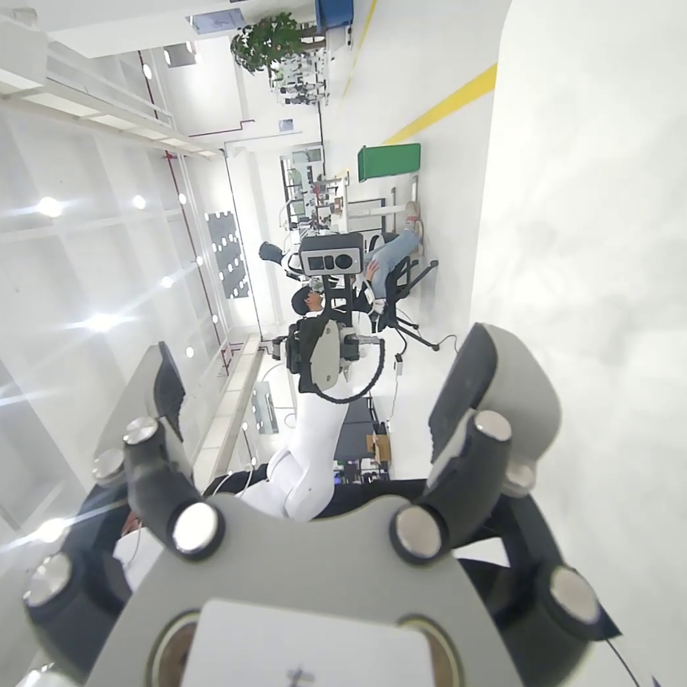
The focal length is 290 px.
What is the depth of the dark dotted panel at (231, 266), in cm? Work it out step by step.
Physical span ≈ 205.9 cm
Edge pixels: (219, 213), (238, 298)
Span in the image = sqrt((238 - 219)^2 + (298 - 213)^2) = 87 px
Distance from the camera = focal length * physical span / span in the image = 290 * 205.9 / 87 = 686.3 cm
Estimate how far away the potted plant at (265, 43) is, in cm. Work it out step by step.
Physical span ≈ 104.5 cm
Edge pixels: (234, 57), (302, 28)
Span in the image = sqrt((302 - 234)^2 + (57 - 28)^2) = 74 px
Distance from the camera = focal length * physical span / span in the image = 290 * 104.5 / 74 = 409.5 cm
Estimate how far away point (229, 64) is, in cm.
566.9
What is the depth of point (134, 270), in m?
5.159
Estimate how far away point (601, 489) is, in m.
0.267
